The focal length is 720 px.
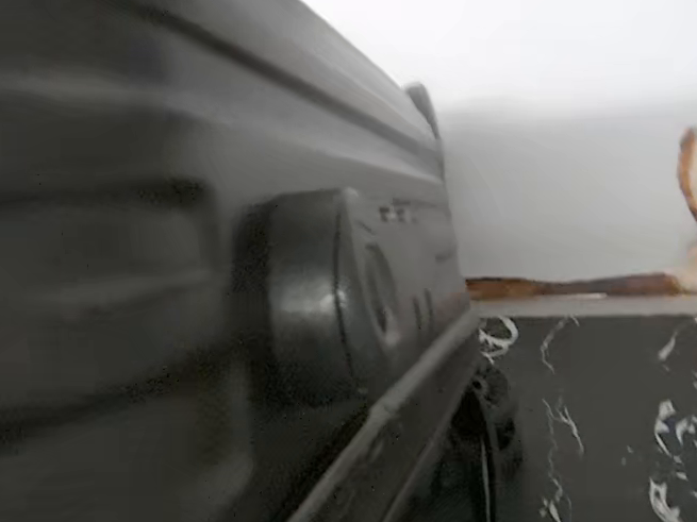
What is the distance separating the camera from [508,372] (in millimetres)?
480

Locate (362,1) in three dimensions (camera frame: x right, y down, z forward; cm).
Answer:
(0.7, -15.7, 47.5)

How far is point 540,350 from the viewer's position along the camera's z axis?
0.485 metres

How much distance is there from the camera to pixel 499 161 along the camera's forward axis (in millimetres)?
506

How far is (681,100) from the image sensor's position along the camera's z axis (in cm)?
44.6

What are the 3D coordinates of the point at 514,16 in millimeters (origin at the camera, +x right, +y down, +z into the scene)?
(99, -138, 448)

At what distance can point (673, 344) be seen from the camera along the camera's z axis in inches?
18.09

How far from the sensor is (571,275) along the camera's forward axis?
538mm

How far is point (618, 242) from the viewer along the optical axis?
512 millimetres

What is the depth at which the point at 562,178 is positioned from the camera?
498 millimetres

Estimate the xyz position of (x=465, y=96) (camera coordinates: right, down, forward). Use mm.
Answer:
(76, -102, 489)

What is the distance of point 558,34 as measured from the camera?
44.7 cm
